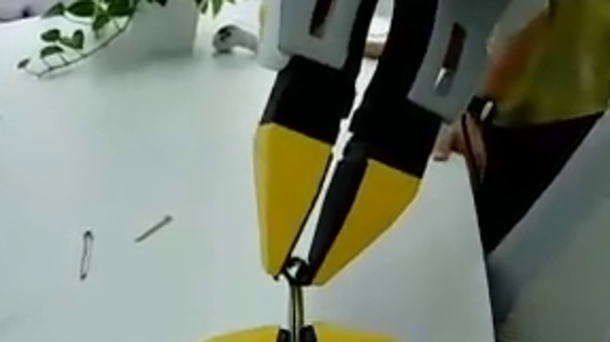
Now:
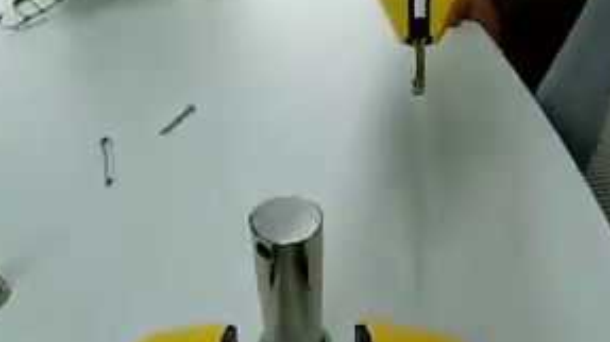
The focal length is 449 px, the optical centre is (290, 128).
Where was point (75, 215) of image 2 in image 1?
[51, 298]
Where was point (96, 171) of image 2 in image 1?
[74, 262]
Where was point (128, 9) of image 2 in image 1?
[145, 83]
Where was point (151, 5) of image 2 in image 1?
[167, 83]
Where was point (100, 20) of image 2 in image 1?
[121, 85]
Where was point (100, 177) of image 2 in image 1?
[77, 269]
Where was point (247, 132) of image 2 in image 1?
[210, 254]
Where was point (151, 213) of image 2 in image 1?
[112, 313]
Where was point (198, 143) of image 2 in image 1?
[166, 255]
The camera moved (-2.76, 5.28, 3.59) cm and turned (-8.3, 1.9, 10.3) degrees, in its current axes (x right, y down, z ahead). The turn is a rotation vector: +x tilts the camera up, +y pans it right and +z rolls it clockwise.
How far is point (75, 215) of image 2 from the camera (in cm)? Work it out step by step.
Same point in image 1: (51, 298)
Lens distortion: too large to triangulate
Depth by eye ≈ 21.5 cm
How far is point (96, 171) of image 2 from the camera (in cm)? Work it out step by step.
Same point in image 1: (74, 262)
Lens distortion: too large to triangulate
Depth by eye ≈ 25.1 cm
